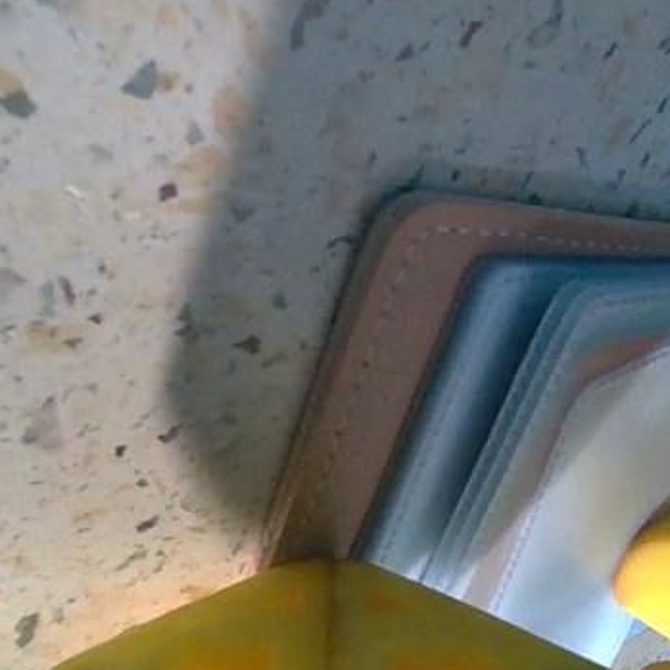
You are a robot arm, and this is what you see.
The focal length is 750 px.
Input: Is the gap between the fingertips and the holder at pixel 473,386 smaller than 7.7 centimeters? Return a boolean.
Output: true
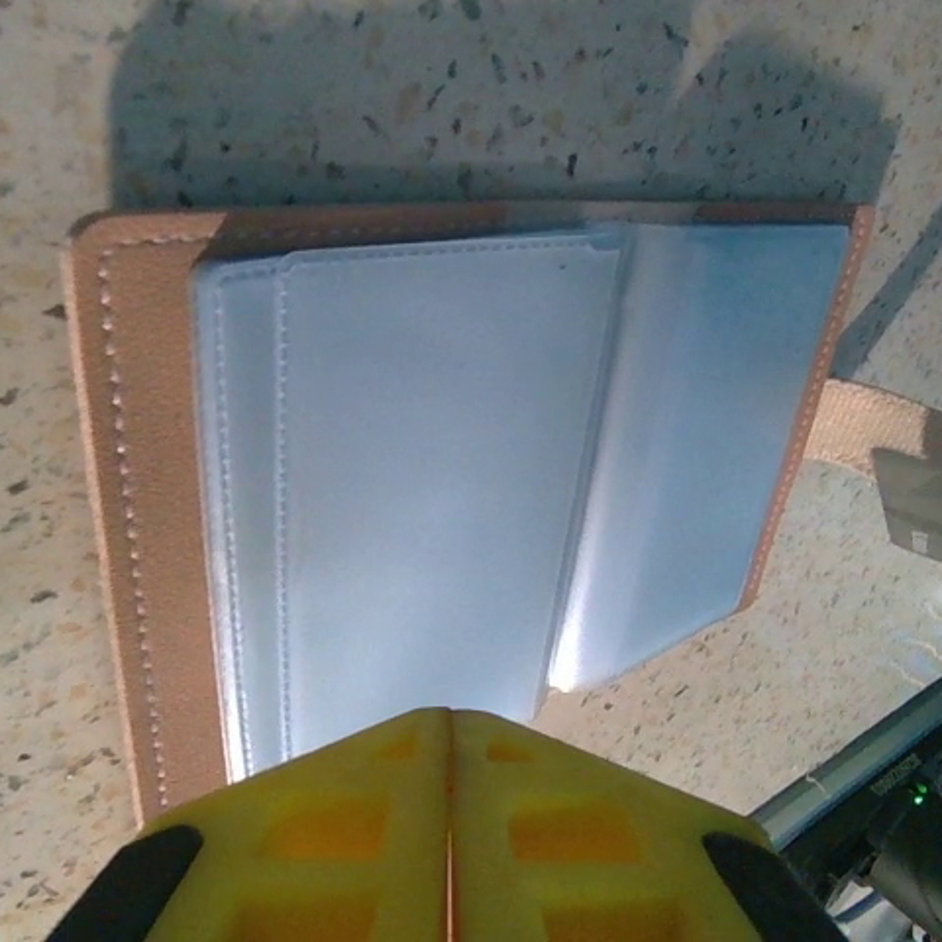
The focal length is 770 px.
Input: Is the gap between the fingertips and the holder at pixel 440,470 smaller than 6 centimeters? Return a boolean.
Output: true
